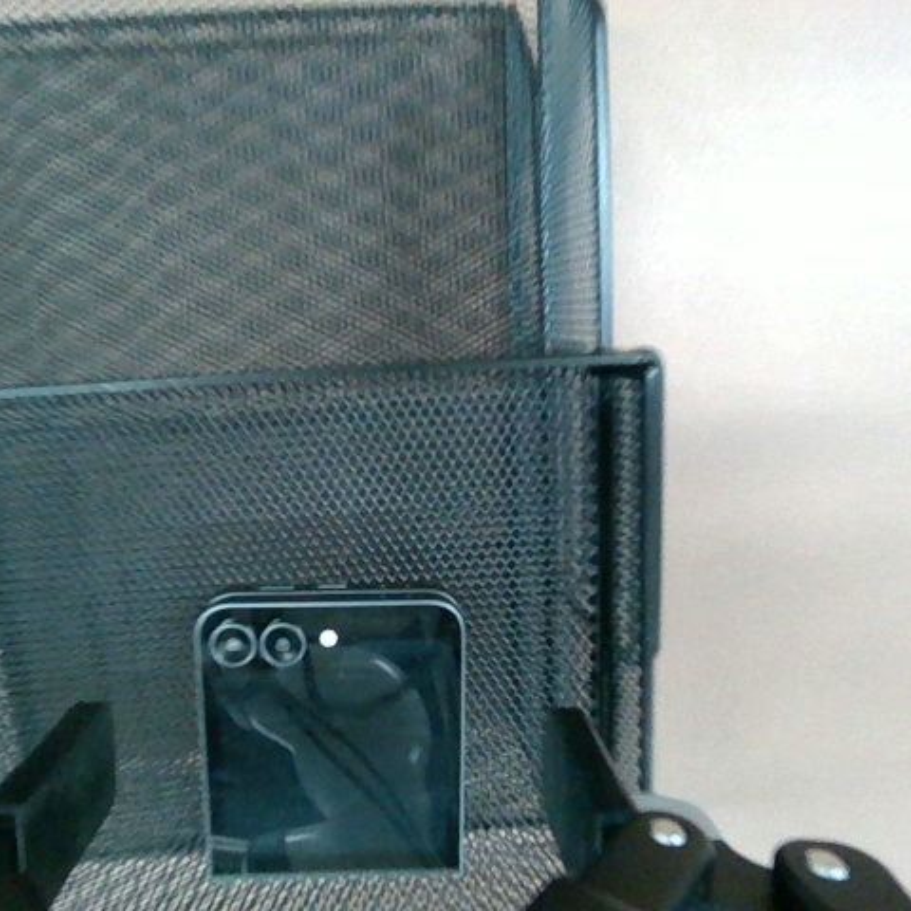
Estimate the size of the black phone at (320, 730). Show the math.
Actual size ≈ 7.0 cm
Endpoints: (201, 732), (461, 728)
Size in pixels = √((461 − 201)² + (732 − 728)²) = 260 px
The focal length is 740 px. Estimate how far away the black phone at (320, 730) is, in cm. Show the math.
Distance = focal length × actual size ÷ size in pixels = 740 × 7.0 ÷ 260 = 19.9 cm
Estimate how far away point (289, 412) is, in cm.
32.2
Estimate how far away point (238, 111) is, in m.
0.298
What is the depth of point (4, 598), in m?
0.327
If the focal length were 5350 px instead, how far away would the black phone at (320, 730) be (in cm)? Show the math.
Distance = focal length × actual size ÷ size in pixels = 5350 × 7.0 ÷ 260 = 144.0 cm
